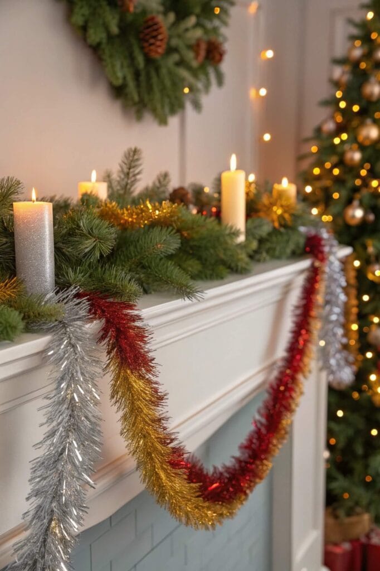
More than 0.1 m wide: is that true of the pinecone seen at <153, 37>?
no
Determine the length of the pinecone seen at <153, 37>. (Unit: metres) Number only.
0.1
